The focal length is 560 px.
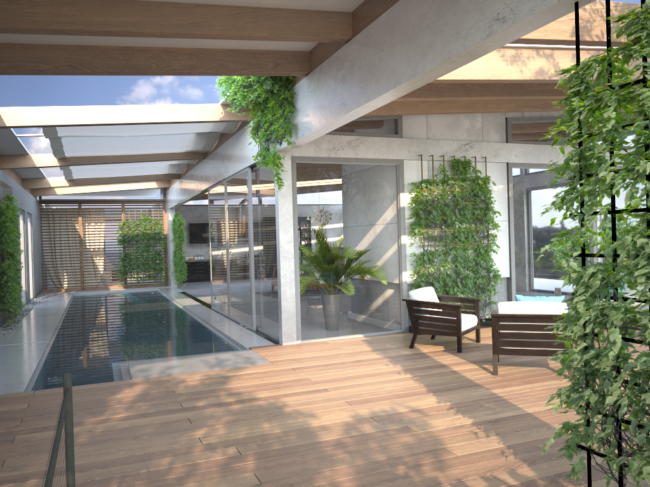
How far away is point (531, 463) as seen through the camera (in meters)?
3.54

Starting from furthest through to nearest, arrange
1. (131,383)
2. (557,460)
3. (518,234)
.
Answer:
(518,234), (131,383), (557,460)

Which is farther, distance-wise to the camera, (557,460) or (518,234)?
(518,234)

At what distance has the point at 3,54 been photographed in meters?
5.42

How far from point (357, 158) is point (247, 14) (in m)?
3.51

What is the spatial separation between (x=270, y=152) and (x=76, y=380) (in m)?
3.78

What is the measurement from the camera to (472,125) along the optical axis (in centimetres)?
913

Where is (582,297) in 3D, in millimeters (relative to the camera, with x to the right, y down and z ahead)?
(1352, 282, 2957)

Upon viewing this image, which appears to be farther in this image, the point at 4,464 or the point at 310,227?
the point at 310,227

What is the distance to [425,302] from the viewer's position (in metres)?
7.21

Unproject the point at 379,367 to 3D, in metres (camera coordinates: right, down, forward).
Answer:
(0.61, 1.39, 6.33)

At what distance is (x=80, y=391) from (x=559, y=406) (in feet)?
14.8

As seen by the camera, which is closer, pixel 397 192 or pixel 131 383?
pixel 131 383

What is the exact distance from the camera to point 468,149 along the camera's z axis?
9.05 metres

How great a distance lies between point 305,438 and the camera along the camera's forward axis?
4120 mm

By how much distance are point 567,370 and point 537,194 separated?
7.11m

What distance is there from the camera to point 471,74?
20.9 ft

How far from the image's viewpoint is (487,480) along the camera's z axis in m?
3.33

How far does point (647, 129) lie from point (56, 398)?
5.35m

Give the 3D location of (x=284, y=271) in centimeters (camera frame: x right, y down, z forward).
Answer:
(-57, 39, 787)

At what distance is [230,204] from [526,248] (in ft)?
17.8

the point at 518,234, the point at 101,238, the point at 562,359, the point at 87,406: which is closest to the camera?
the point at 562,359

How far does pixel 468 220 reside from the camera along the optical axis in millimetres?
8837
